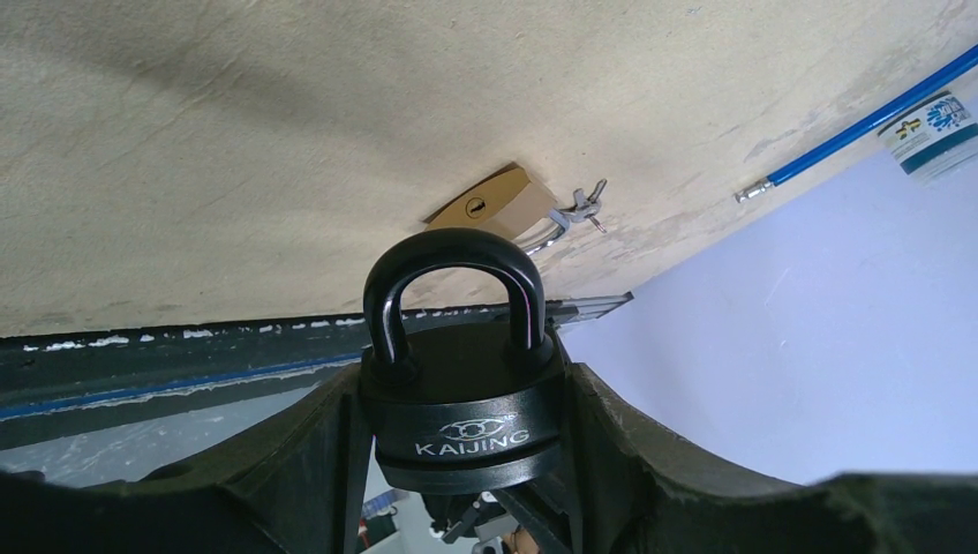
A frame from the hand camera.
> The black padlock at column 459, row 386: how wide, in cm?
5.3
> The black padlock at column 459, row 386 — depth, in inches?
4.9
